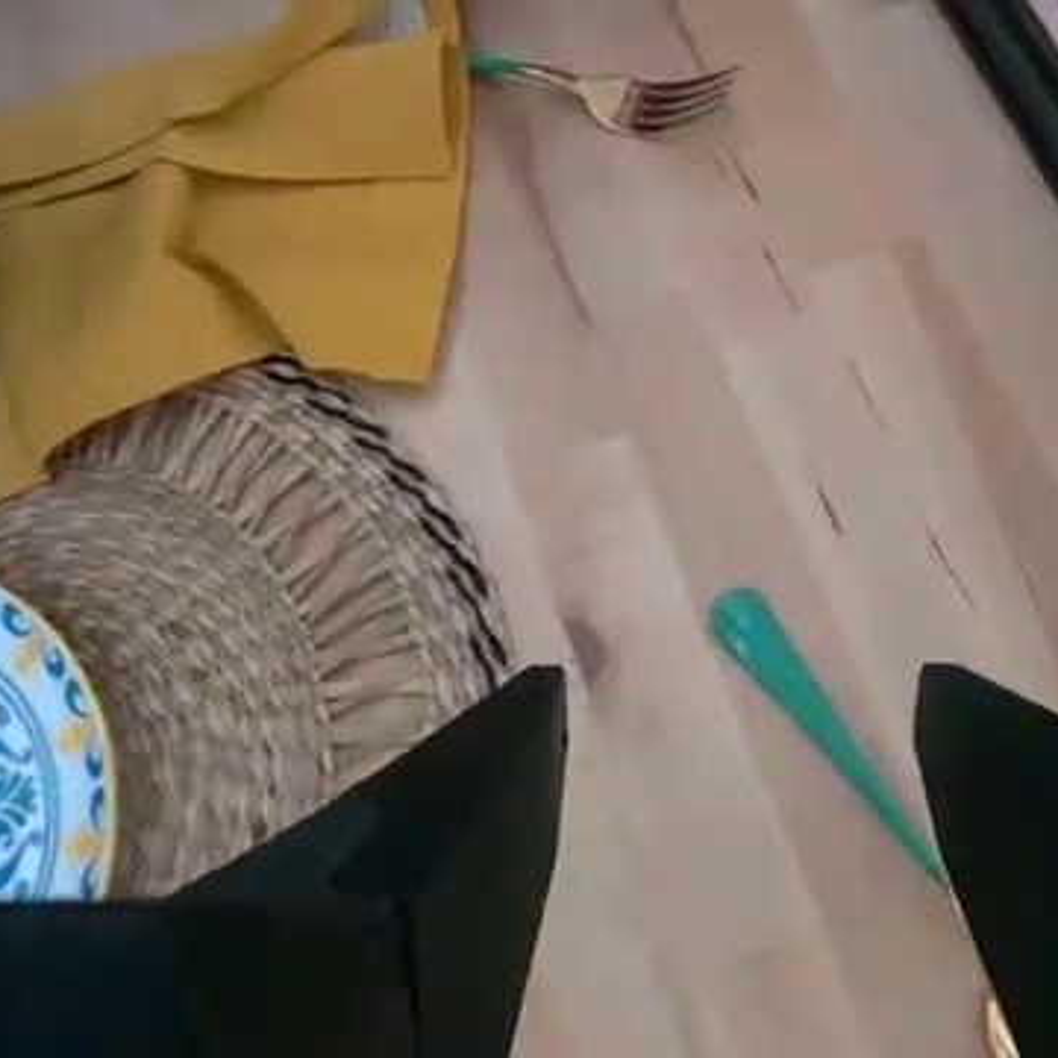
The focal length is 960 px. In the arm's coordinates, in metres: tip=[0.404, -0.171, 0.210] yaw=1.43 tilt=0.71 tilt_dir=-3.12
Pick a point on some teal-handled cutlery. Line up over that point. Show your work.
Teal-handled cutlery: at (815, 733)
Where the gripper would land: (762, 810)
Error right in the image ≈ 0.018 m
Error up in the image ≈ 0.024 m
Image right, in the arm's axes = (cos(yaw), sin(yaw)) = (cos(1.43), sin(1.43)) = (0.140, 0.990)
Image up, in the arm's axes = (-sin(yaw), cos(yaw)) = (-0.990, 0.140)
Move = error right * image right + error up * image up = 0.018 * (0.140, 0.990) + 0.024 * (-0.990, 0.140) = (-0.021, 0.021) m
Target = tip + move = (0.404, -0.171) + (-0.021, 0.021) = (0.383, -0.150) m
Length of the move = sqrt((-0.021)^2 + 0.021^2) = 0.030 m
Lined up before the move (within 0.02 m)? 0.030 >= 0.02, so no
